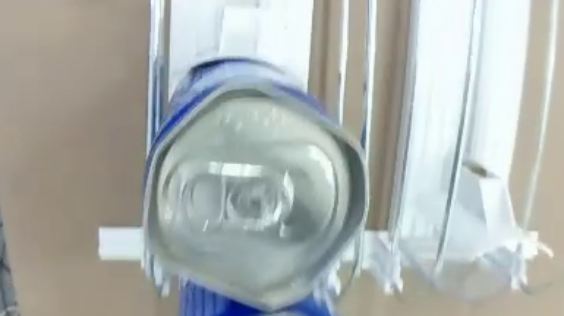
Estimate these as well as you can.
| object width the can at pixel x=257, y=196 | 5.2 centimetres |
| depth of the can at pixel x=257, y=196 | 12.1 centimetres |
